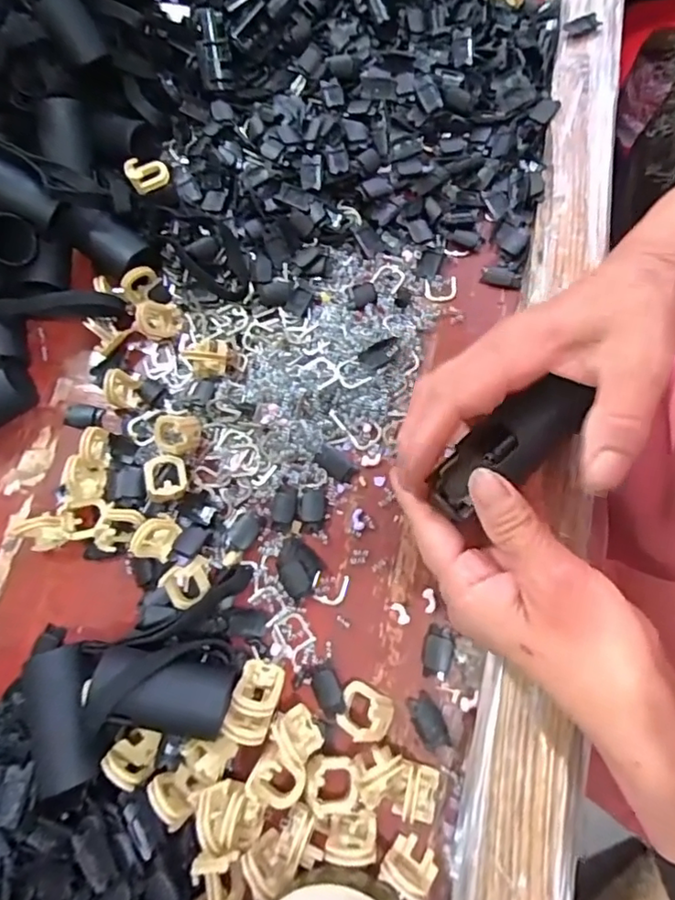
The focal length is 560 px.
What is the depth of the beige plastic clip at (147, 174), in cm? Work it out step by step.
Edge pixels: (124, 174), (170, 174)
Real span ~ 3.1 cm
Apparent span = 170 - 124 = 46 px
Distance from the camera = focal length * real span / apparent span = 560 * 3.1 / 46 = 37.7 cm
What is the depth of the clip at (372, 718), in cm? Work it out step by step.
Edge pixels: (362, 681), (362, 743)
Real span ~ 3.0 cm
Apparent span = 743 - 681 = 62 px
Distance from the camera = focal length * real span / apparent span = 560 * 3.0 / 62 = 27.1 cm
